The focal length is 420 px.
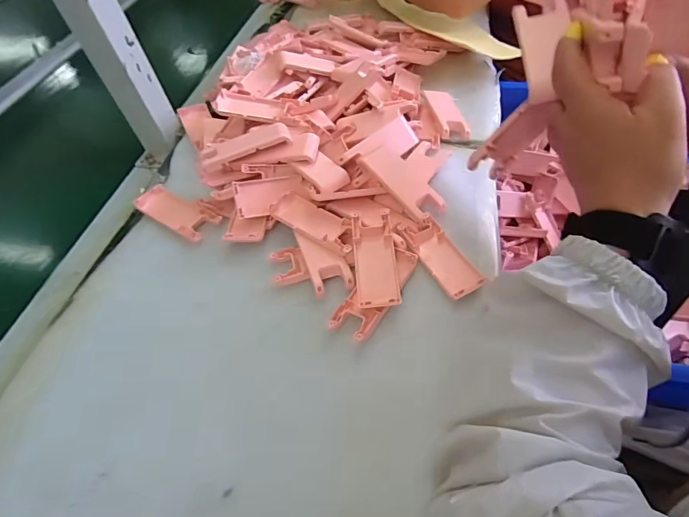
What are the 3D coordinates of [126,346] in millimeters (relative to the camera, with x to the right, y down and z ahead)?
(-191, 77, 388)

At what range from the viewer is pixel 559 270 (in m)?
0.231

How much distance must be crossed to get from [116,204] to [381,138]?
32.8 centimetres

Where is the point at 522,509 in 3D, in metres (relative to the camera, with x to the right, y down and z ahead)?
(0.078, 0.109, 0.176)

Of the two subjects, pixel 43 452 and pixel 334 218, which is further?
pixel 334 218

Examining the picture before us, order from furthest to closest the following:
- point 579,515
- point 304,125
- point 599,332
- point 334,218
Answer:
point 304,125 → point 334,218 → point 599,332 → point 579,515

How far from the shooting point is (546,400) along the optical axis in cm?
20.7

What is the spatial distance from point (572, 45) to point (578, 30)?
1.4 cm

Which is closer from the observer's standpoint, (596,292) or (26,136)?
(596,292)

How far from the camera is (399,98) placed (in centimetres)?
54.5

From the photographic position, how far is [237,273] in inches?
17.18

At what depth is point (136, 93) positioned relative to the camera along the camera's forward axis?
535mm

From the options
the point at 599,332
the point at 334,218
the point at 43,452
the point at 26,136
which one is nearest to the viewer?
the point at 599,332

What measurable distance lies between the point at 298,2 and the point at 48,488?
869 mm

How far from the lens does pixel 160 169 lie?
0.562 metres

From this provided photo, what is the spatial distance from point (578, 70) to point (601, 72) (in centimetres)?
1.4

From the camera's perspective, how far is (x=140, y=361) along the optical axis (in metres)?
0.383

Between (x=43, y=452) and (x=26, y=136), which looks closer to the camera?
(x=43, y=452)

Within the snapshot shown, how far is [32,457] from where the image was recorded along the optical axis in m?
0.330

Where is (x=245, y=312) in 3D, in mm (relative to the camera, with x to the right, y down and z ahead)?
(-94, 52, 415)

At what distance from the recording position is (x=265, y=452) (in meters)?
0.338

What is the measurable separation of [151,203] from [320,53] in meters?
0.350

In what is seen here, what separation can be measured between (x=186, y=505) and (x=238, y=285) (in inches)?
7.58
